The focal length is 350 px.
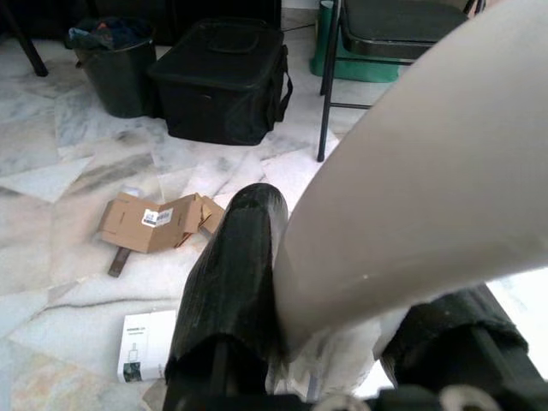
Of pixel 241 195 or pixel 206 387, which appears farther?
pixel 241 195

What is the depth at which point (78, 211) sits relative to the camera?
3.184 ft

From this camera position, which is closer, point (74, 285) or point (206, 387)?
point (206, 387)

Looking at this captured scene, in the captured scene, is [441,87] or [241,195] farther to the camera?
[241,195]

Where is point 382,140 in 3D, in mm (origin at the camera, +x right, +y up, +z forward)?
(22, 12, 70)

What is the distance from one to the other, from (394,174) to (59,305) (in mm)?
931

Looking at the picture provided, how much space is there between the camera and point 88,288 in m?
0.825

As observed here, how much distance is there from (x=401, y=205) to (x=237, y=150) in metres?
1.113

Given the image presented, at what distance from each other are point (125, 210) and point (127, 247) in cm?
10.5

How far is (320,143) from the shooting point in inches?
43.32

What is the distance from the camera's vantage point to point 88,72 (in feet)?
3.783

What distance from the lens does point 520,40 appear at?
0.058m

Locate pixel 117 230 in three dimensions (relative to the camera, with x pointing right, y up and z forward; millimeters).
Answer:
(-400, -77, 879)

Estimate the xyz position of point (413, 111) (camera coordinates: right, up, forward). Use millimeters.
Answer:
(26, 17, 66)

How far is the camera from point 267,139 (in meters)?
1.192

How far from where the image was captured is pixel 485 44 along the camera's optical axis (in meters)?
0.062

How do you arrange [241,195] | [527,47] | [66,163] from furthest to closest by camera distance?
[66,163]
[241,195]
[527,47]

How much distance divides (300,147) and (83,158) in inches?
27.79

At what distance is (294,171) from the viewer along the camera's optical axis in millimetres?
1094

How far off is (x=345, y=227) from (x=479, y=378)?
0.139 ft

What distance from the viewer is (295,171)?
109.5 cm

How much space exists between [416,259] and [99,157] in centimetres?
121.7

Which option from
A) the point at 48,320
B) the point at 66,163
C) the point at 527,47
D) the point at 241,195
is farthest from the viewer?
the point at 66,163
